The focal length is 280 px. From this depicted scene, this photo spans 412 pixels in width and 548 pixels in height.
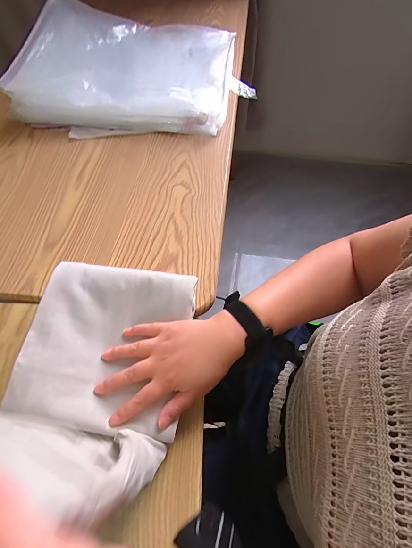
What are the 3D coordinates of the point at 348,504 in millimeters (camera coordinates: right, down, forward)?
(96, 156, 184)

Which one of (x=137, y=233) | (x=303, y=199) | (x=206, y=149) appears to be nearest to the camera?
(x=137, y=233)

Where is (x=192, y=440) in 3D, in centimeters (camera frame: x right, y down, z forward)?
(-1.6, 19.6, 32.5)

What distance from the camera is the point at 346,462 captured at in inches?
7.68

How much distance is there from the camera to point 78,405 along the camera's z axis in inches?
12.33

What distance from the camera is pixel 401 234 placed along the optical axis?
0.306m

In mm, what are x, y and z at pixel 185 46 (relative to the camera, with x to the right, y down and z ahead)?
(-48, -537, 657)

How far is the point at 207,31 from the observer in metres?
0.683

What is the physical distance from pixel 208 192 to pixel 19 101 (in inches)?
17.60

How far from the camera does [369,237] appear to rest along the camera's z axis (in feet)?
1.092

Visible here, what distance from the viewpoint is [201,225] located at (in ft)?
1.511

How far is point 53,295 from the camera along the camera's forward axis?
0.354 metres

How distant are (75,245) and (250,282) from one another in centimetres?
92.6

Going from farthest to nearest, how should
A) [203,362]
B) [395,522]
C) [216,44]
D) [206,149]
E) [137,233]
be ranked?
1. [216,44]
2. [206,149]
3. [137,233]
4. [203,362]
5. [395,522]

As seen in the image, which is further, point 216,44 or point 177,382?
point 216,44

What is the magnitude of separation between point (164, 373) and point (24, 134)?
60.9 cm

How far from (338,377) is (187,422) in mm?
194

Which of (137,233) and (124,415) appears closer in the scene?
(124,415)

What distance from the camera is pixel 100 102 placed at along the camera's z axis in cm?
55.5

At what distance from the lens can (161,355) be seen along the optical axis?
1.033ft

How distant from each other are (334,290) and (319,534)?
0.741ft

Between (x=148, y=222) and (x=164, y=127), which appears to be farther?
(x=164, y=127)

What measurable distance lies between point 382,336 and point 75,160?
577 mm
